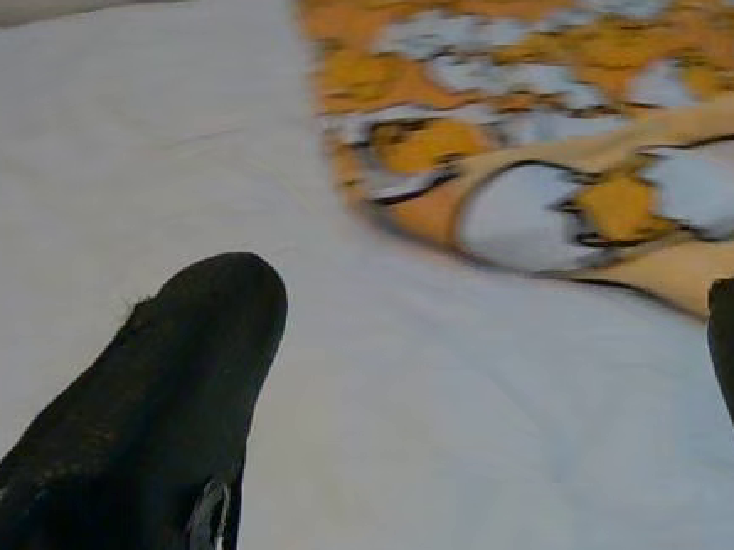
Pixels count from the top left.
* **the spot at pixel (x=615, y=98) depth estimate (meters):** 0.63
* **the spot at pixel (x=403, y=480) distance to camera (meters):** 0.35
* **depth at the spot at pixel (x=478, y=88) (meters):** 0.67
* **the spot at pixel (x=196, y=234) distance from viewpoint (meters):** 0.54
